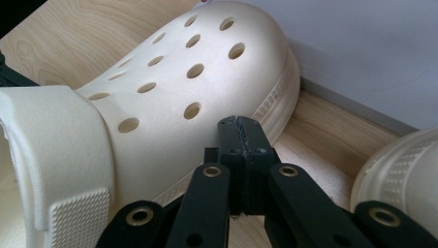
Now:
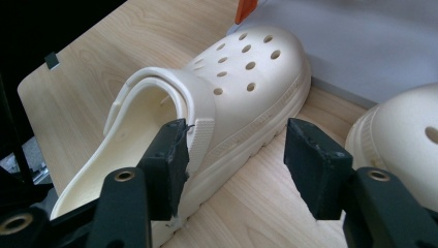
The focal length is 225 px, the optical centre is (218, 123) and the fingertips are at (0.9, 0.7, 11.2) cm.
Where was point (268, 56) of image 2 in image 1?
[224, 53]
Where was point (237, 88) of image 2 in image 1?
[166, 114]
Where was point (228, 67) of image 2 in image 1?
[160, 74]
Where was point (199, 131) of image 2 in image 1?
[66, 223]
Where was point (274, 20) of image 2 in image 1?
out of view
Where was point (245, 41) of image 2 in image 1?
[192, 29]
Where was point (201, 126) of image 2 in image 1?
[70, 213]
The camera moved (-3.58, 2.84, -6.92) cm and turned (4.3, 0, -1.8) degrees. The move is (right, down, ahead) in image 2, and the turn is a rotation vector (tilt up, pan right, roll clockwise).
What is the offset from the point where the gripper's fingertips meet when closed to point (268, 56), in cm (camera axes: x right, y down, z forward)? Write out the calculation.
Same point in image 1: (224, 53)
Lens distortion: small
Without the rotation = (224, 53) rotated by (-4.3, 0, 1.8) degrees = (226, 71)
Parallax in x = 226 − 268 = -42 px
Pixels from centre = 226 − 218 = 8 px
Depth = (focal length × move right − pixels from centre × move ahead) ÷ parallax = (225 × (-3.58) − 8 × (-6.92)) ÷ (-42) = (-805.5 − (-55.36)) ÷ (-42) = -750.14 ÷ (-42) = 17.9 cm
Right of the camera = (x − centre x) × depth ÷ focal length = (268 − 218) × 17.9 ÷ 225 = 4.0 cm
Down from the camera = (y − centre y) × depth ÷ focal length = (56 − 123) × 17.9 ÷ 225 = -5.3 cm
From the fingertips = (right, down, depth) − fingertips = (4.0, -5.3, 17.9) − (0.9, 0.7, 11.2) = (3.1, -6.0, 6.7) cm
Between the fingers? no
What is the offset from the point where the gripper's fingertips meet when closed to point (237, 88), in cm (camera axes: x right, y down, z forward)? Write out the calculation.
Same point in image 1: (166, 114)
Lens distortion: small
Without the rotation = (166, 114) rotated by (-4.3, 0, 1.8) degrees = (166, 129)
Parallax in x = 166 − 237 = -71 px
Pixels from centre = 166 − 218 = -52 px
Depth = (focal length × move right − pixels from centre × move ahead) ÷ parallax = (225 × (-3.58) − (-52) × (-6.92)) ÷ (-71) = (-805.5 − 359.84) ÷ (-71) = -1165.34 ÷ (-71) = 16.4 cm
Right of the camera = (x − centre x) × depth ÷ focal length = (237 − 218) × 16.4 ÷ 225 = 1.4 cm
Down from the camera = (y − centre y) × depth ÷ focal length = (88 − 123) × 16.4 ÷ 225 = -2.6 cm
From the fingertips = (right, down, depth) − fingertips = (1.4, -2.6, 16.4) − (0.9, 0.7, 11.2) = (0.5, -3.3, 5.2) cm
Between the fingers? no
